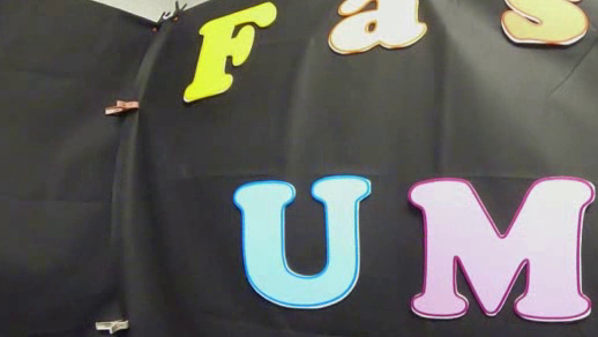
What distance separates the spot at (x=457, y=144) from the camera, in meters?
approx. 0.707 meters
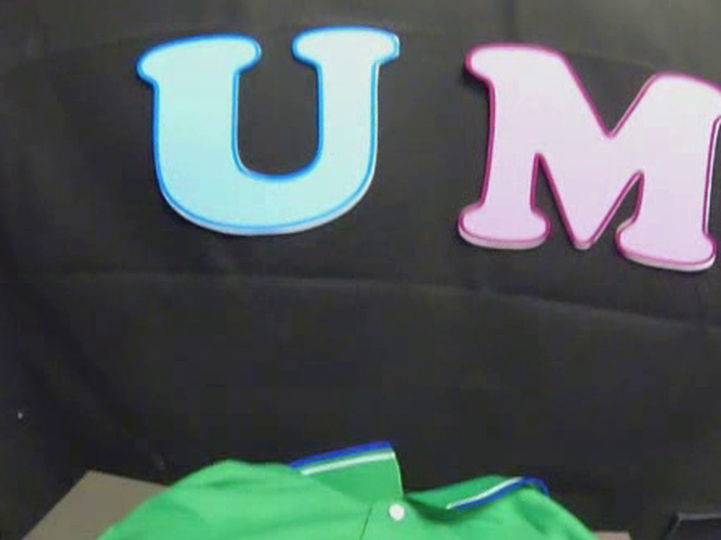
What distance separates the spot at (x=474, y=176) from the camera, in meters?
approx. 0.666 meters
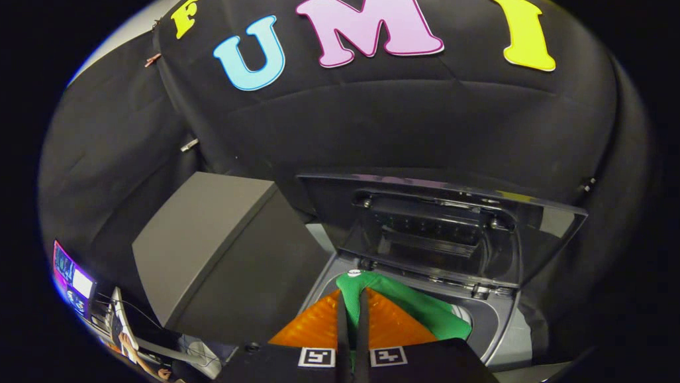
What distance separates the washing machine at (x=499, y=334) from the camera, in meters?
approx. 0.195 meters
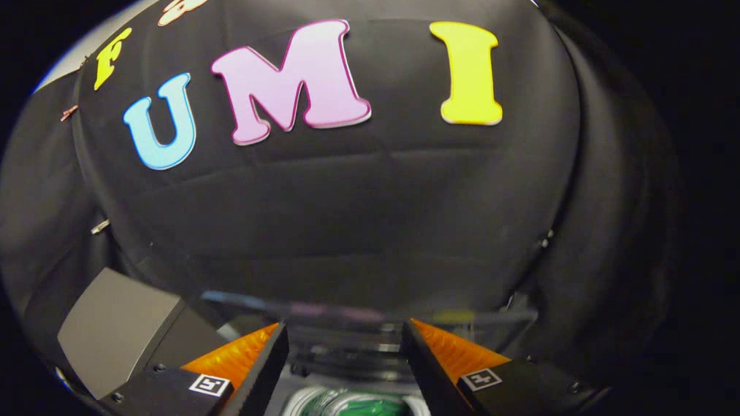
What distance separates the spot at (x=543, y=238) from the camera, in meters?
approx. 0.663 meters
